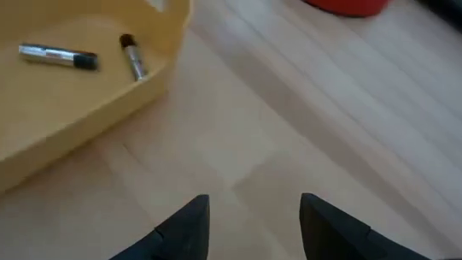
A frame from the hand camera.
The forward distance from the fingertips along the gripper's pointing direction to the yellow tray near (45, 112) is 61 mm.
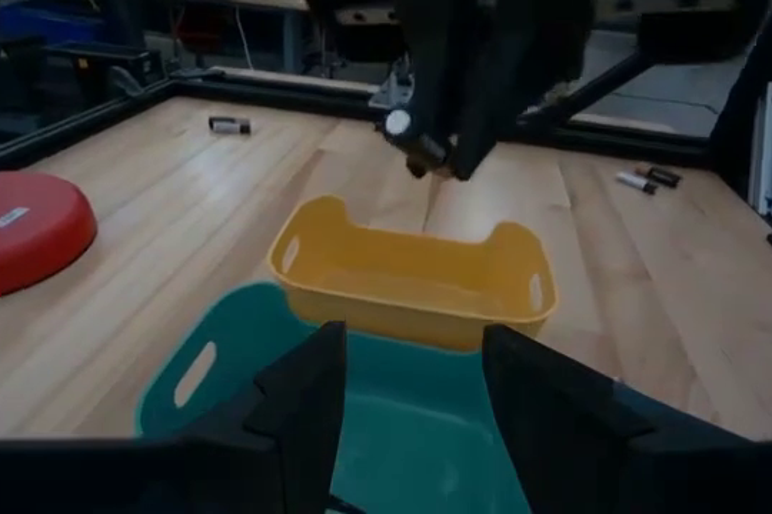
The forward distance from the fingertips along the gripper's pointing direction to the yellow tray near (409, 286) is 205 mm.
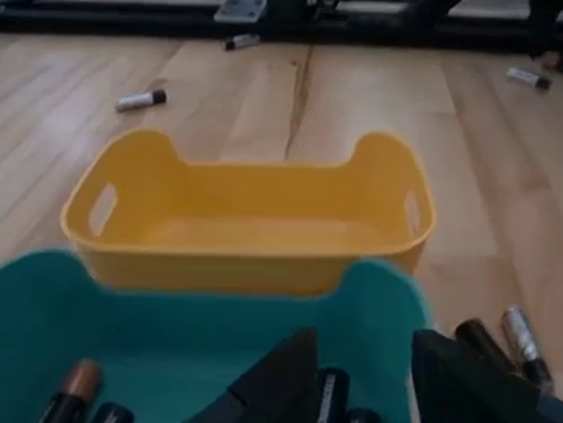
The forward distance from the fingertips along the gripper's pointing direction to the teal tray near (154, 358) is 89 mm.
